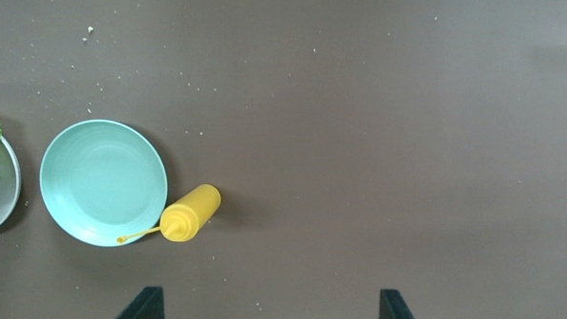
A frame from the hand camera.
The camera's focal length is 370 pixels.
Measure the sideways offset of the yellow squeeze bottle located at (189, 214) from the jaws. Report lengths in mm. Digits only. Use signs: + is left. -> 120
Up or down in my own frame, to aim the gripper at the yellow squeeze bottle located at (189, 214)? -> down
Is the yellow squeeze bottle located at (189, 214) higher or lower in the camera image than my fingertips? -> higher
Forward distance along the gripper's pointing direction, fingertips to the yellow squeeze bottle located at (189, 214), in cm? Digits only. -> 28.0
